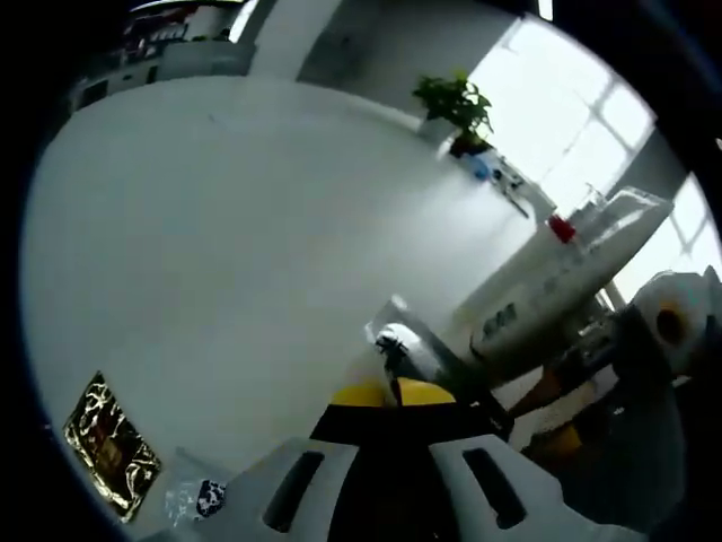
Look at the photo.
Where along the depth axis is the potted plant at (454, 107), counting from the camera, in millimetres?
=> Approximately 743 mm.
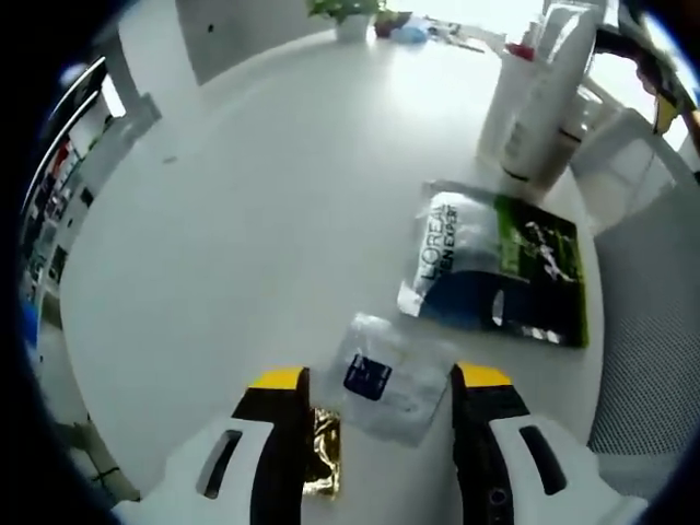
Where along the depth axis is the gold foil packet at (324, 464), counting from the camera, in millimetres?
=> Approximately 96 mm.
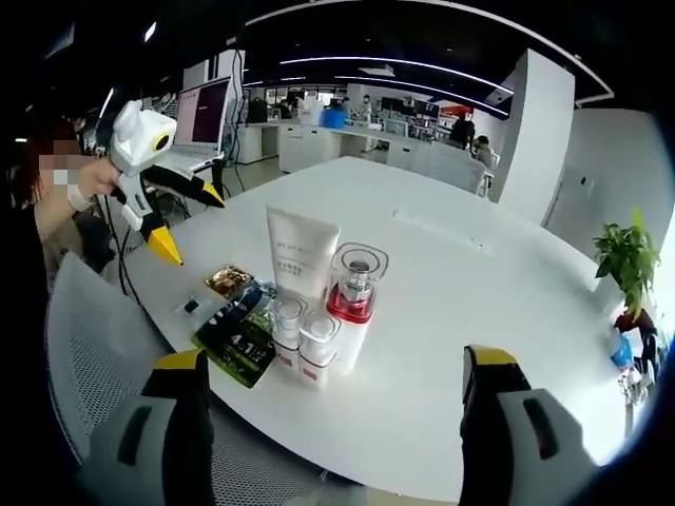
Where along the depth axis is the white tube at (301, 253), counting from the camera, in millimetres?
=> Approximately 165 mm.
